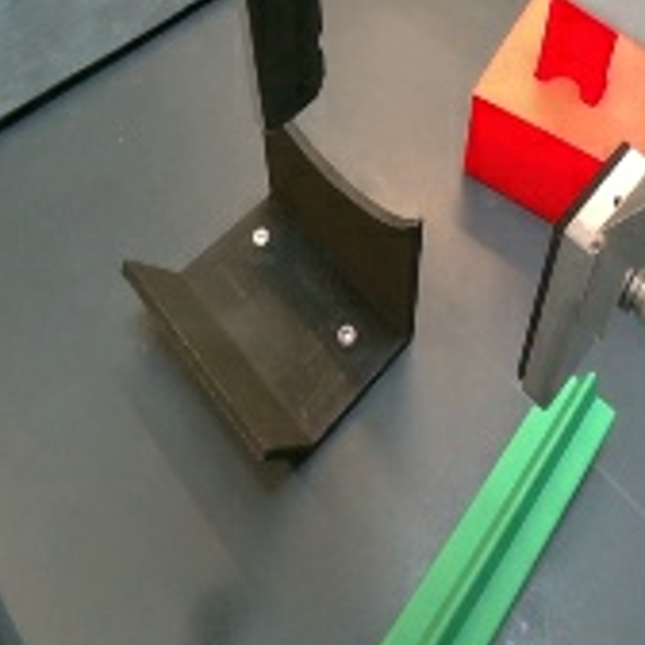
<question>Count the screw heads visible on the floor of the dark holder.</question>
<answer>There are two screw heads.</answer>
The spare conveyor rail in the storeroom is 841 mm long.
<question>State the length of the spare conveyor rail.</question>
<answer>841 mm</answer>
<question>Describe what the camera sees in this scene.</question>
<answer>A dark, open holder with a curved back edge is fastened to a grey surface. To its right are a red and orange block, a metallic part with a dark edge, and a long green ridged piece. A black upright part stands behind the holder, and a dark-edged panel shows in the top left corner.</answer>
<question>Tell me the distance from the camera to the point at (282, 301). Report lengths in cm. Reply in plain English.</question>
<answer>Around 34.9 cm.</answer>
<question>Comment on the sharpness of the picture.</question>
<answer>Slightly blurry and low resolution.</answer>
